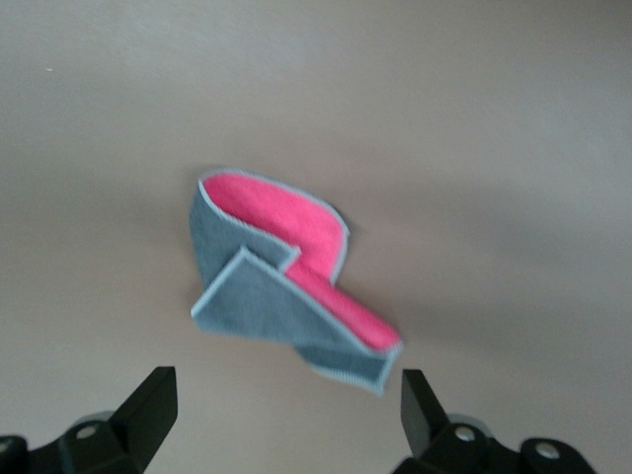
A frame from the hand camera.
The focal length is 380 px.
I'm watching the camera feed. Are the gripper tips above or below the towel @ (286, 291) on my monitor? Below
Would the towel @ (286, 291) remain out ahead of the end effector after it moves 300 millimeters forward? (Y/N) N
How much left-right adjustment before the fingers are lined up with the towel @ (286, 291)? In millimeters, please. Left: 14 millimeters
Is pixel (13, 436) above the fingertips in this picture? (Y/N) N
